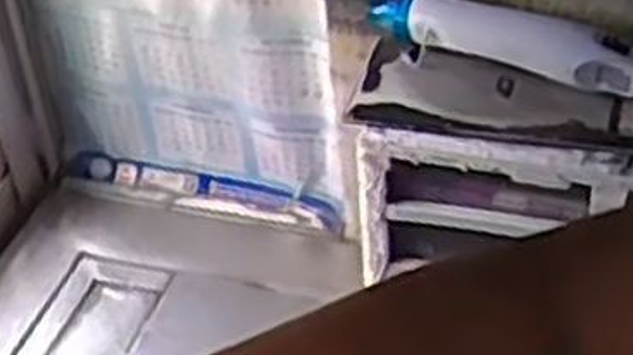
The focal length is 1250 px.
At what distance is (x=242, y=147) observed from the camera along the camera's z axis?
1201 mm

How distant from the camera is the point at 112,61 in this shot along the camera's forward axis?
1189 millimetres

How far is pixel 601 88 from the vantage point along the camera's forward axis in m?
0.919

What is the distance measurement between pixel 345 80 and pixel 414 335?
2.189 ft

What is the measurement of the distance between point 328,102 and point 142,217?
248 millimetres

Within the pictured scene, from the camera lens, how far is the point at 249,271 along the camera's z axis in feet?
3.876

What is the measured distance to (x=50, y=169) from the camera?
4.172ft

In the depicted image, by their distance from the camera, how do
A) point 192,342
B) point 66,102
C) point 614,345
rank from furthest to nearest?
1. point 66,102
2. point 192,342
3. point 614,345

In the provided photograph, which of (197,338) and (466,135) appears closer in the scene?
(466,135)

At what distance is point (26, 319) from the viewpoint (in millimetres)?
1172

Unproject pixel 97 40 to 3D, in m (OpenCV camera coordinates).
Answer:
(-0.205, -0.129, 1.181)

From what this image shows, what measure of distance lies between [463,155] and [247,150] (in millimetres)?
353

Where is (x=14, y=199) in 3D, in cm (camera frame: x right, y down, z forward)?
(-30.4, 2.1, 127.7)

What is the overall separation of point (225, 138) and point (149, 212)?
118 mm

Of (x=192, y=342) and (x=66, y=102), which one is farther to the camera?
(x=66, y=102)

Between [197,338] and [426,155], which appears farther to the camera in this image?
[197,338]

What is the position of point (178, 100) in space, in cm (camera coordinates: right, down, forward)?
(-13.1, -7.3, 119.3)

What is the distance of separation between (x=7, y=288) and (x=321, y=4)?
0.424 meters

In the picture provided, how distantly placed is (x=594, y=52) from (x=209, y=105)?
410 millimetres

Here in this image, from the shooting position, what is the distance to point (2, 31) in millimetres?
1166

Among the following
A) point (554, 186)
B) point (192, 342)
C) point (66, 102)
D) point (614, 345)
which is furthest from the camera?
point (66, 102)

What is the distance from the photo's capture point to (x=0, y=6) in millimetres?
1156

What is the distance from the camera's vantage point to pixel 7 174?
1.254 metres
